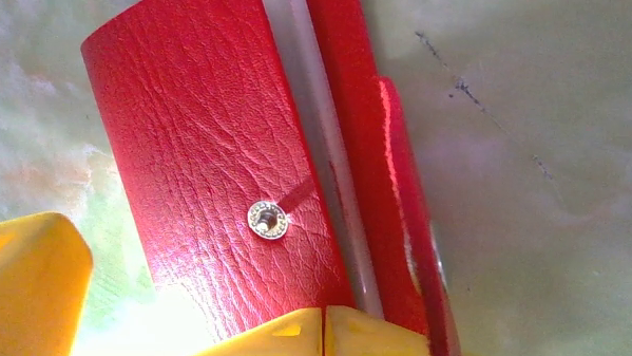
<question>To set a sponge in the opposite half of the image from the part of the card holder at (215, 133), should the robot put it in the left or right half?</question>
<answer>right</answer>
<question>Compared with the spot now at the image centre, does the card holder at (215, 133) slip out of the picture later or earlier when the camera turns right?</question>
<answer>earlier</answer>
